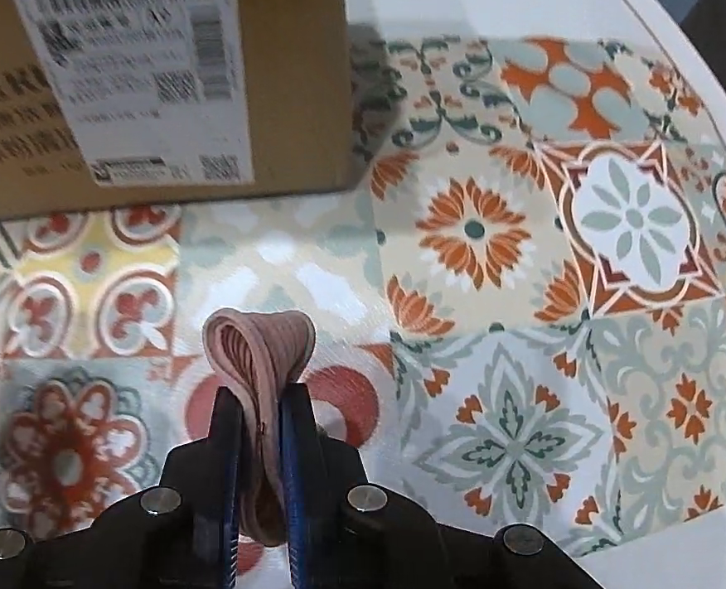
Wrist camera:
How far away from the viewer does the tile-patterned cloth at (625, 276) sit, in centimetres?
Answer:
22.0 centimetres.
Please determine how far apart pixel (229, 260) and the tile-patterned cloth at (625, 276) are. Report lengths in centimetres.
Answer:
18.4 centimetres.
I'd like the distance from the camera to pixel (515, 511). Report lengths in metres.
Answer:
0.178 metres.
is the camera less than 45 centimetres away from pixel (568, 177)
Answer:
Yes.
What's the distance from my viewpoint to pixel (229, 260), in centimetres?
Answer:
21.9 centimetres.
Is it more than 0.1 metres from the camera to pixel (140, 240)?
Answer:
Yes.
